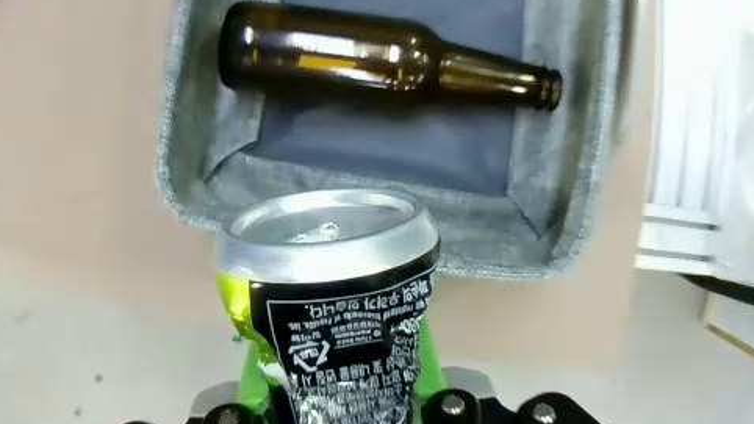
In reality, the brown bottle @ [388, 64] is 44 millimeters wide.
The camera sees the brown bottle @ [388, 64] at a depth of 298 millimeters.
